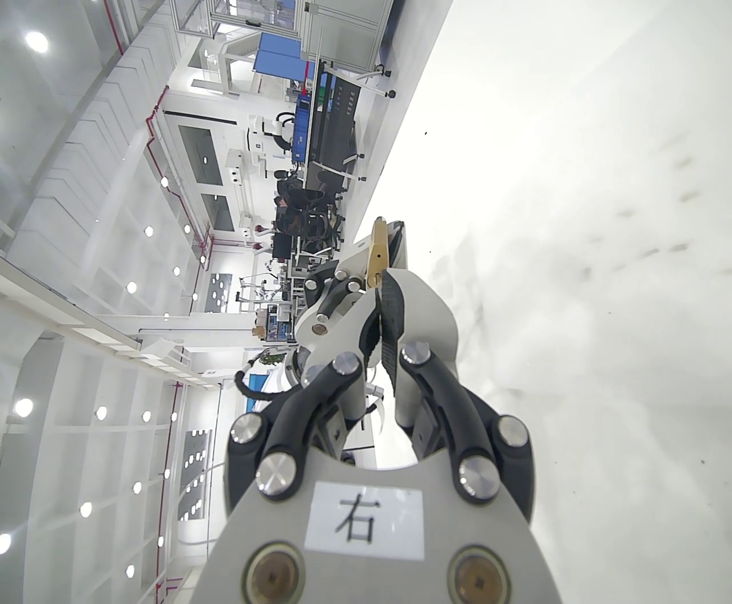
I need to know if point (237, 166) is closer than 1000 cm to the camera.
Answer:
Yep
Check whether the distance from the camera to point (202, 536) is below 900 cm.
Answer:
Yep
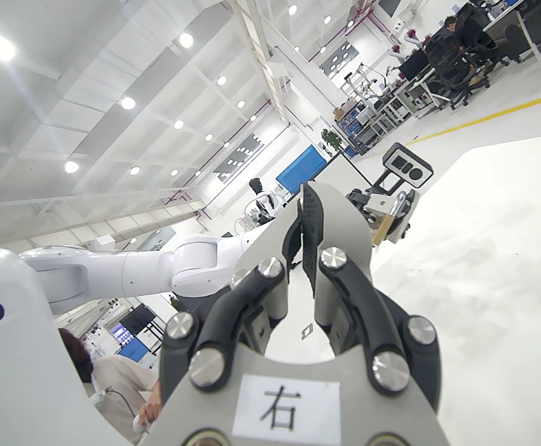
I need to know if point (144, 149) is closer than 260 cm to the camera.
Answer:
Nope
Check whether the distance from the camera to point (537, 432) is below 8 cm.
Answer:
Nope
